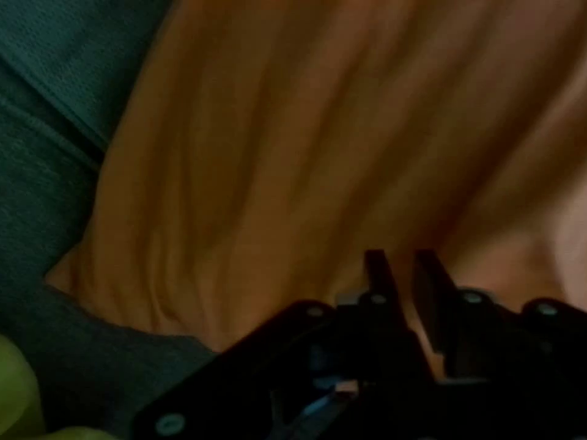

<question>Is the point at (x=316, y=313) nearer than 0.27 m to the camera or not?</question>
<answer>Yes</answer>
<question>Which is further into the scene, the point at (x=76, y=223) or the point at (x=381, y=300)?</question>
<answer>point at (x=76, y=223)</answer>
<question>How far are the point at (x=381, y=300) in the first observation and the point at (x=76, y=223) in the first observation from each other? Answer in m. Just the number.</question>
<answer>0.245</answer>
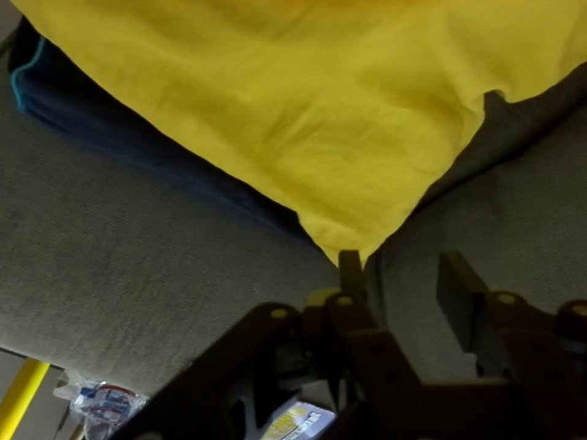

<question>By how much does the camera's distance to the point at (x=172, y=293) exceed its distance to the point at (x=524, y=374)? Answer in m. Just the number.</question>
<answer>0.450</answer>
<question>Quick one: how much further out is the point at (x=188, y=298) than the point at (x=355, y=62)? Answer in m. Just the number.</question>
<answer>0.241</answer>
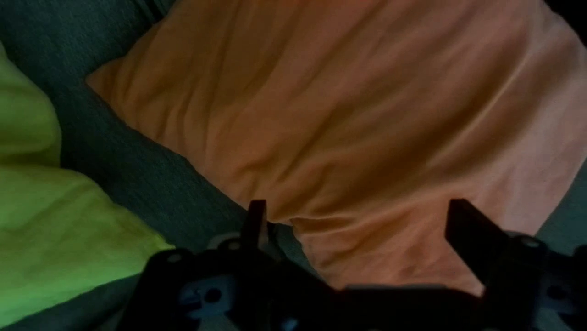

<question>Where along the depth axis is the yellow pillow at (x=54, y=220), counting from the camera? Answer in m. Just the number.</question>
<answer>0.237</answer>
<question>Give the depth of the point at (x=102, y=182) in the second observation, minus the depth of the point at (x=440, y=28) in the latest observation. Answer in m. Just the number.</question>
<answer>0.265</answer>
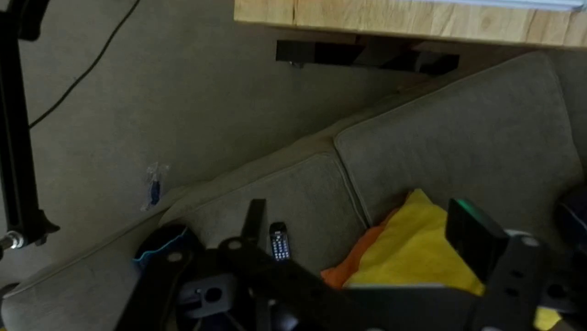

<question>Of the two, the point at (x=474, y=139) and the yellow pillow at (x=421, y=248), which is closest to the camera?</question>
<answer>yellow pillow at (x=421, y=248)</answer>
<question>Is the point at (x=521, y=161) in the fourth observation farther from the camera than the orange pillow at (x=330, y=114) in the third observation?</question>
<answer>Yes</answer>
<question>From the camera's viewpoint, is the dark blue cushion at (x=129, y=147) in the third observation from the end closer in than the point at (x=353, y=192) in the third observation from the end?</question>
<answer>No</answer>
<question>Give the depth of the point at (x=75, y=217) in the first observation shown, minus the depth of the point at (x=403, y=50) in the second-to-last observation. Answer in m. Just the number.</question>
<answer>0.056</answer>
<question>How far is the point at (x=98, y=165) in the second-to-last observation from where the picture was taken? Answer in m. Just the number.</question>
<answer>0.352</answer>
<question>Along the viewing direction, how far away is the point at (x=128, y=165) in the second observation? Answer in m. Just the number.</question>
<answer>0.512</answer>
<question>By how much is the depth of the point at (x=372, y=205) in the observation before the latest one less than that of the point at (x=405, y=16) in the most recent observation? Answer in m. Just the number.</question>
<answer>0.269</answer>
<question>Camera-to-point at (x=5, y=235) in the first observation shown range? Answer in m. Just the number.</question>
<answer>0.285</answer>
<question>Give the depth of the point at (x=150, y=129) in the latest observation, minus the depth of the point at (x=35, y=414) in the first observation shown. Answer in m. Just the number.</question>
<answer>1.117</answer>
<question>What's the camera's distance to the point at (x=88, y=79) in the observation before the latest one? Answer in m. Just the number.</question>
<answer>0.311</answer>
